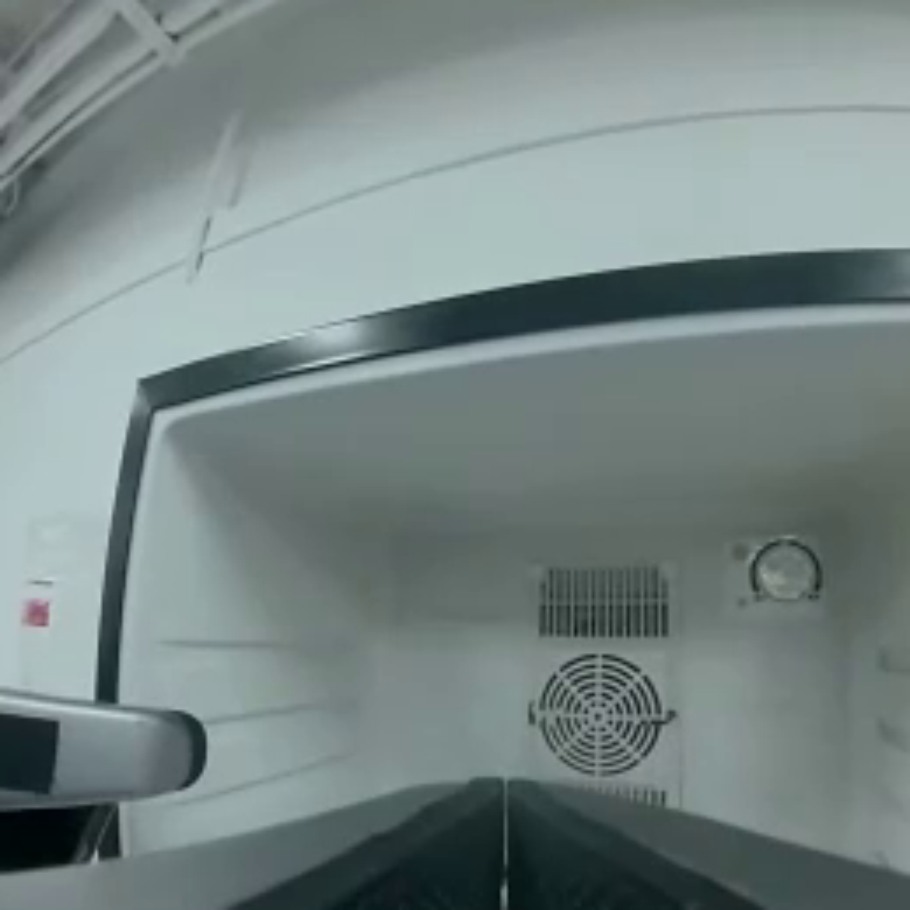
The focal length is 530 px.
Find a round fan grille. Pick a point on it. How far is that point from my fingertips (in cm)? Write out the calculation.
Where the fingertips would meet: at (478, 763), depth ≈ 10.7 cm
Round fan grille: at (600, 712), depth ≈ 32.8 cm
Forward = object depth - fingertip depth = 32.8 - 10.7 = 22.1 cm
Right of the fingertips ≈ 6.5 cm
Down from the fingertips ≈ 7.5 cm
Straight-line distance = √(forward² + right² + down²) = √(22.1² + 6.5² + 7.5²) = 24.2 cm
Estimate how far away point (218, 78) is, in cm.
155.2
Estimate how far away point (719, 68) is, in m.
0.947
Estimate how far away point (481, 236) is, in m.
1.026
